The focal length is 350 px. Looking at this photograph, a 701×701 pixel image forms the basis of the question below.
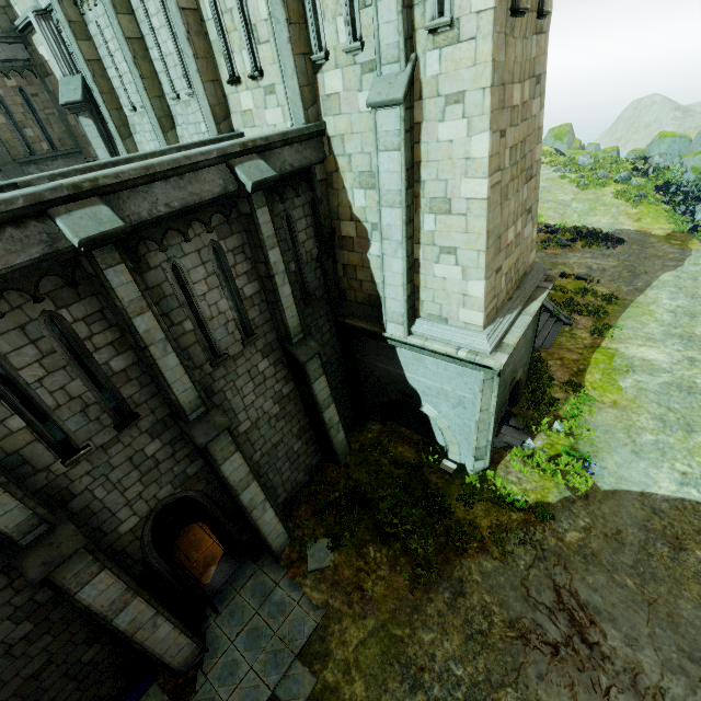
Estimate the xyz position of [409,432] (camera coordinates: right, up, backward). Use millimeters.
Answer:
(2189, -3048, -13094)

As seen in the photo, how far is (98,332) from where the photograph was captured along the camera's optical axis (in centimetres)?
628

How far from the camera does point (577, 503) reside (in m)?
10.3

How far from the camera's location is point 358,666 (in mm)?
8414

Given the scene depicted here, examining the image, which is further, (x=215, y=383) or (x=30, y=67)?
(x=30, y=67)

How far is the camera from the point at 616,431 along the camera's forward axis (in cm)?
1197

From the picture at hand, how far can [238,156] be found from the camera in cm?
714

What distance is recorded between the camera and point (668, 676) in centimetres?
745

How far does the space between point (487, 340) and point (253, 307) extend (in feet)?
19.2

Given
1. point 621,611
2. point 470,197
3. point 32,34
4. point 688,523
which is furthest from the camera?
point 32,34

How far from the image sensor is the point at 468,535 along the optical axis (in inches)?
389

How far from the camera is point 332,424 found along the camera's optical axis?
11219 mm

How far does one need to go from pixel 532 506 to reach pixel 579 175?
1388 inches

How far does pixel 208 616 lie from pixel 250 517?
3145 mm

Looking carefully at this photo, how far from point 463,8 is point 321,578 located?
42.8ft

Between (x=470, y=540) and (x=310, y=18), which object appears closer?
(x=310, y=18)

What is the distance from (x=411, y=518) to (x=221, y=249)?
8.99 m

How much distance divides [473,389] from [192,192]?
26.7ft

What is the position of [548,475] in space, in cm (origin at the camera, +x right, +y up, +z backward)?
(626, -397, -1109)

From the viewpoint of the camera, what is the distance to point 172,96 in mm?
11367

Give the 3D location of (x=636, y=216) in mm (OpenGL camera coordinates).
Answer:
(21796, 10210, -26672)

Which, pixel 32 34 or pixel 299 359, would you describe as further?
pixel 32 34

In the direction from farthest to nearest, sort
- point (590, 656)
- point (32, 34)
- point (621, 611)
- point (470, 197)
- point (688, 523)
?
point (32, 34) > point (688, 523) > point (621, 611) > point (590, 656) > point (470, 197)
